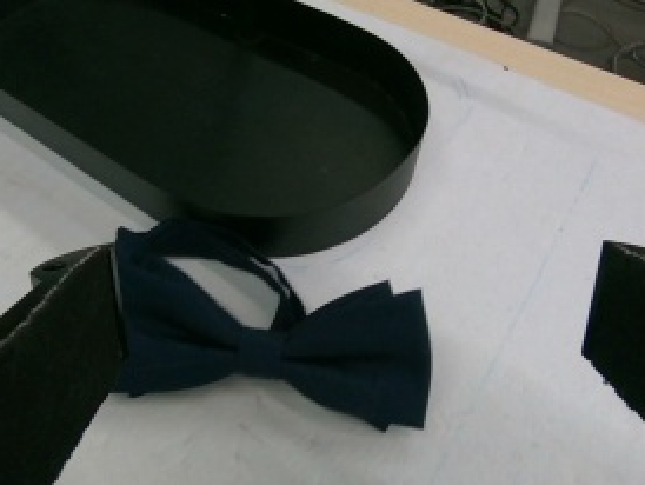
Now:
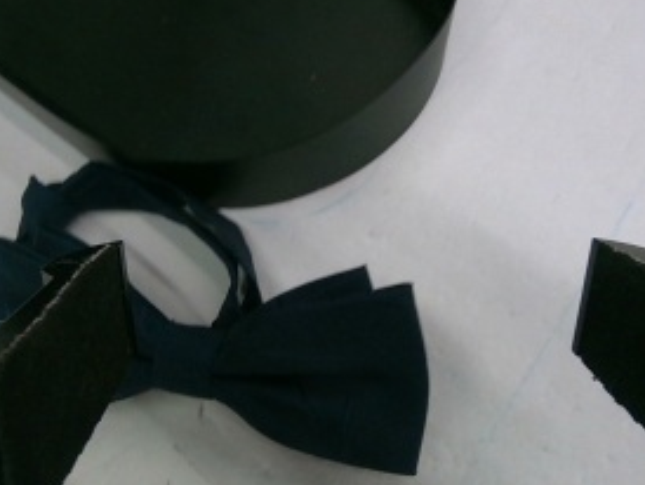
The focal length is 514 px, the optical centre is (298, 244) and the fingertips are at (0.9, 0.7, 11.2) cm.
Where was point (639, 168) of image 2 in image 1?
[549, 237]
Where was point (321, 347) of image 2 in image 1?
[361, 334]
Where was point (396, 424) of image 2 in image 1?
[410, 392]
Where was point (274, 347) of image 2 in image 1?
[328, 335]
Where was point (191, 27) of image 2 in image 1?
[230, 129]
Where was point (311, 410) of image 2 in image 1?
[352, 383]
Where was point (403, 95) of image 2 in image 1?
[394, 183]
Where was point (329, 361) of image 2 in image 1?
[366, 345]
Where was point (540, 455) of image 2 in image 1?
[504, 421]
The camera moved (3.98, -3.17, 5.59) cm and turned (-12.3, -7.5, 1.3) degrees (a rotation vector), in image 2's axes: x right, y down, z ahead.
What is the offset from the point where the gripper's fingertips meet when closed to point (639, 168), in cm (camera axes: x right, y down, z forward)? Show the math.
Match in image 1: (549, 237)
Lens distortion: small
Corrected for the turn = (549, 237) rotated by (12.3, 7.5, -1.3) degrees = (646, 112)
Shift in y = 112 − 168 = -56 px
Pixels from centre = 112 − 244 = -132 px
Depth = (focal length × move down − pixels from centre × move ahead) / shift = (514 × (-3.17) − (-132) × 5.59) / (-56) = (-1629.38 − (-737.88)) / (-56) = -891.5 / (-56) = 15.9 cm
Right of the camera ≈ 10.7 cm
Down from the camera ≈ -2.4 cm
Offset = (right, down, depth) − fingertips = (10.7, -2.4, 15.9) − (0.9, 0.7, 11.2) = (9.8, -3.1, 4.7) cm
If I closed now, would that point be between the fingertips? no
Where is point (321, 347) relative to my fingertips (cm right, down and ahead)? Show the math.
Match in image 1: (361, 334)
Lens distortion: small
Corrected for the turn = (361, 334) rotated by (12.3, 7.5, -1.3) degrees = (430, 221)
Shift in y = 221 − 347 = -126 px
Pixels from centre = 221 − 244 = -23 px
Depth = (focal length × move down − pixels from centre × move ahead) / shift = (514 × (-3.17) − (-23) × 5.59) / (-126) = (-1629.38 − (-128.57)) / (-126) = -1500.81 / (-126) = 11.9 cm
Right of the camera = (x − centre x) × depth / focal length = (321 − 298) × 11.9 / 514 = 0.5 cm
Down from the camera = (y − centre y) × depth / focal length = (347 − 244) × 11.9 / 514 = 2.4 cm
Offset = (right, down, depth) − fingertips = (0.5, 2.4, 11.9) − (0.9, 0.7, 11.2) = (-0.4, 1.7, 0.7) cm
If I closed now, would that point be between the fingertips? no
